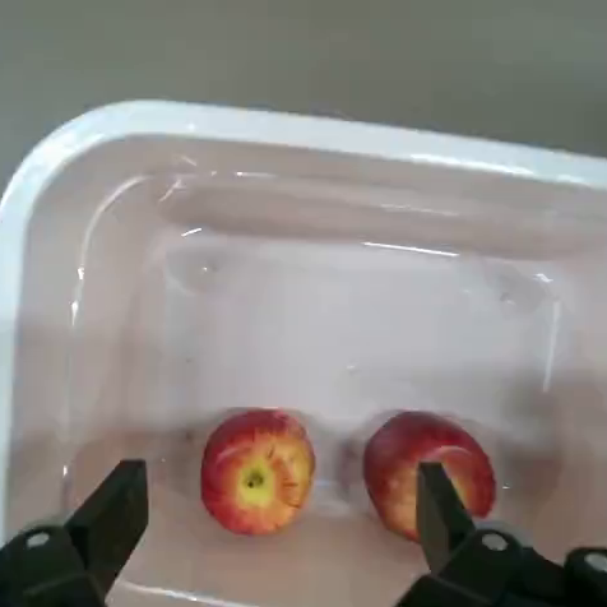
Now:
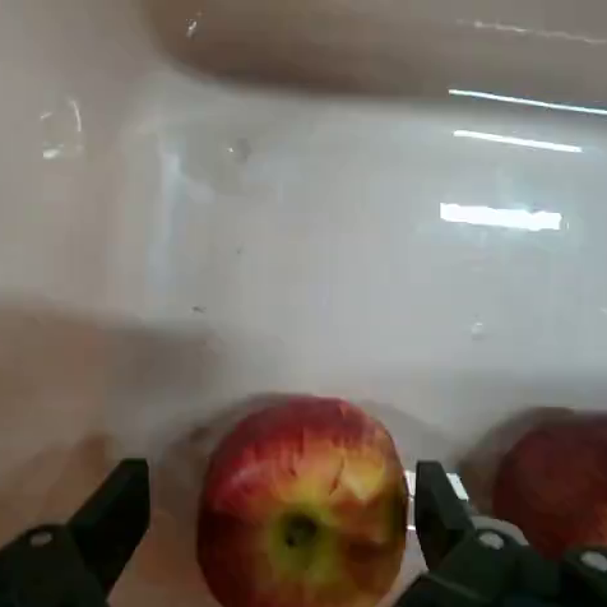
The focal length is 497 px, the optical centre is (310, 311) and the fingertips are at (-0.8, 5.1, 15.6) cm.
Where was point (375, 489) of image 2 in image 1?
[292, 455]
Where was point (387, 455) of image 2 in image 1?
[298, 438]
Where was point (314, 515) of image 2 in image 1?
[262, 470]
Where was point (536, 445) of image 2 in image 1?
[381, 432]
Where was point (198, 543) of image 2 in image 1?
[202, 492]
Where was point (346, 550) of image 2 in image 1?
[279, 486]
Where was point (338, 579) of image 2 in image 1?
[276, 502]
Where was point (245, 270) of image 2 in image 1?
[217, 334]
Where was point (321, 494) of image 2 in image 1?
[265, 459]
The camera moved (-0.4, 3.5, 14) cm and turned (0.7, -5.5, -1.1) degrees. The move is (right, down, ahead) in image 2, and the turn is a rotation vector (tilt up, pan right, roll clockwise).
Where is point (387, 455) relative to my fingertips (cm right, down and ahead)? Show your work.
In image 1: (298, 438)
Lens distortion: small
Corrected for the turn = (298, 438) rotated by (-0.7, 5.5, 1.1) degrees = (343, 445)
Shift in x = 343 - 387 = -44 px
Pixels from centre = 343 - 310 = 33 px
Depth = (focal length * move right - pixels from centre * move ahead) / shift = (497 * (-0.4) - 33 * 14) / (-44) = (-198.8 - 462) / (-44) = -660.8 / (-44) = 15.0 cm
Right of the camera = (x - centre x) * depth / focal length = (387 - 310) * 15.0 / 497 = 2.3 cm
Down from the camera = (y - centre y) * depth / focal length = (455 - 311) * 15.0 / 497 = 4.3 cm
From the fingertips = (right, down, depth) - fingertips = (2.3, 4.3, 15.0) - (-0.8, 5.1, 15.6) = (3.1, -0.8, -0.6) cm
Would closing now pinch that exact spot? maybe
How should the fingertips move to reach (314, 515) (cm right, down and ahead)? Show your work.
In image 1: (262, 470)
Lens distortion: small
Corrected for the turn = (262, 470) rotated by (-0.7, 5.5, 1.1) degrees = (307, 475)
Shift in y = 475 - 515 = -40 px
Pixels from centre = 475 - 311 = 164 px
Depth = (focal length * move down - pixels from centre * move ahead) / shift = (497 * 3.5 - 164 * 14) / (-40) = (1739.5 - 2296) / (-40) = -556.5 / (-40) = 13.9 cm
Right of the camera = (x - centre x) * depth / focal length = (314 - 310) * 13.9 / 497 = 0.1 cm
Down from the camera = (y - centre y) * depth / focal length = (515 - 311) * 13.9 / 497 = 5.7 cm
From the fingertips = (right, down, depth) - fingertips = (0.1, 5.7, 13.9) - (-0.8, 5.1, 15.6) = (0.9, 0.6, -1.7) cm
Would closing now pinch that exact spot? yes
